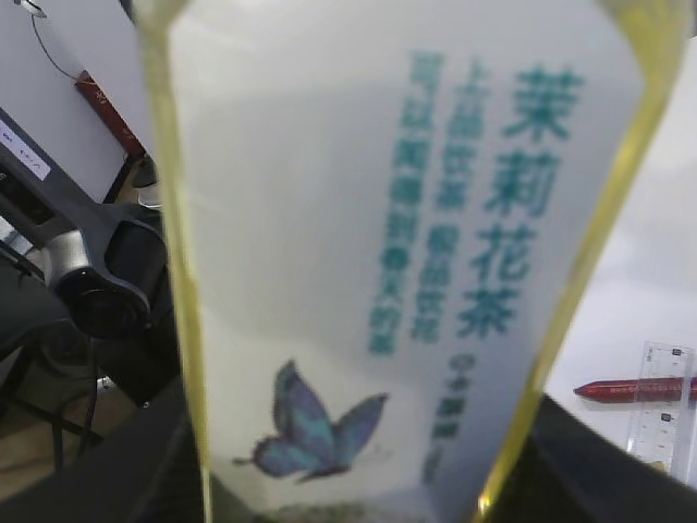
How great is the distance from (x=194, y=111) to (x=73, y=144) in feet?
9.735

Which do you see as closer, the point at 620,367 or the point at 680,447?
the point at 680,447

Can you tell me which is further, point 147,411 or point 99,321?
point 99,321

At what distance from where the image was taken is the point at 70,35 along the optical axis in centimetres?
104.7

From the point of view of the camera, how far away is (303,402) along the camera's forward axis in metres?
0.062

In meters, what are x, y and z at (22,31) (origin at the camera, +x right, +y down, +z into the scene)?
(-1.439, -0.922, 2.360)

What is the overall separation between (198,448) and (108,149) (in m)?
3.162

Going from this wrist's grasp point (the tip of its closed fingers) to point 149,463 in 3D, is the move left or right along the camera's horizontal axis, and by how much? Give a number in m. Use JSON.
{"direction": "left", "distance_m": 0.026}

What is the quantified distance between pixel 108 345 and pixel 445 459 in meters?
0.448

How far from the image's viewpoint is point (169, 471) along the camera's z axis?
72 millimetres

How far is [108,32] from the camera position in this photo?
1.020 meters

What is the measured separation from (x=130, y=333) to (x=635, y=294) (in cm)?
40.5

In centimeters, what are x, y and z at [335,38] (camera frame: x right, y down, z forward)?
(-0.1, -1.6, 4.3)

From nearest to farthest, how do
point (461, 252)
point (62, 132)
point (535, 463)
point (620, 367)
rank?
point (461, 252)
point (535, 463)
point (620, 367)
point (62, 132)

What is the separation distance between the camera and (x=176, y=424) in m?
0.083

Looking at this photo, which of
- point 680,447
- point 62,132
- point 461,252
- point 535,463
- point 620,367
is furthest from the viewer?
point 62,132

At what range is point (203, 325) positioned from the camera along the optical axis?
0.060 metres

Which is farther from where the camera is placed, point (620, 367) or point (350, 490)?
point (620, 367)

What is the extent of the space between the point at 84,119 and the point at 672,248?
9.460 feet

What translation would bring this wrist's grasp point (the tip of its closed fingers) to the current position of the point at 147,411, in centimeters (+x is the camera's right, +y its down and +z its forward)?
(-3.2, 0.3, -3.3)

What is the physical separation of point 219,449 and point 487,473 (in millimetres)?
37

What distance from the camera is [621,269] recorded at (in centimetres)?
45.3

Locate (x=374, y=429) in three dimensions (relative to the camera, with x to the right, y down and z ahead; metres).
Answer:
(0.003, 0.022, 0.064)

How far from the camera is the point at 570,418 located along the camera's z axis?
0.085m

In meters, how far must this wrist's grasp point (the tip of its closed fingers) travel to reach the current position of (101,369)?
0.423

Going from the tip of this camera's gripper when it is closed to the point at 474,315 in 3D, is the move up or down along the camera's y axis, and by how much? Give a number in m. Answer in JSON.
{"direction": "up", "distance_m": 0.018}

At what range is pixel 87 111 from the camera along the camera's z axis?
2.777m
